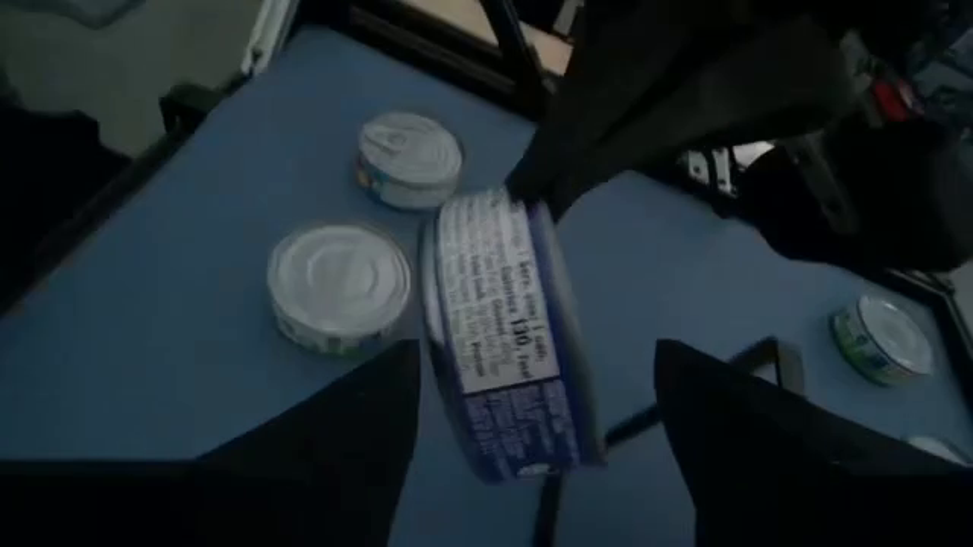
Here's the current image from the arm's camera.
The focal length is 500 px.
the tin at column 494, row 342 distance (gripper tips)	1 cm
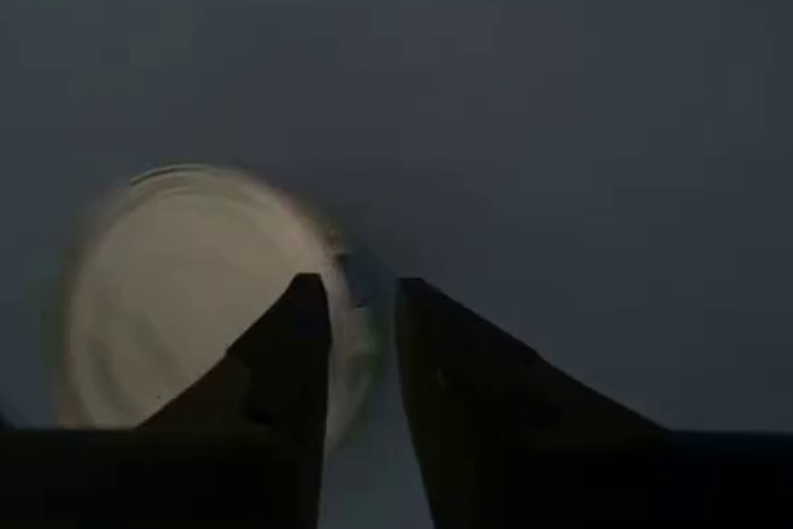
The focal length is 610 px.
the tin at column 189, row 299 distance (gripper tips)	5 cm
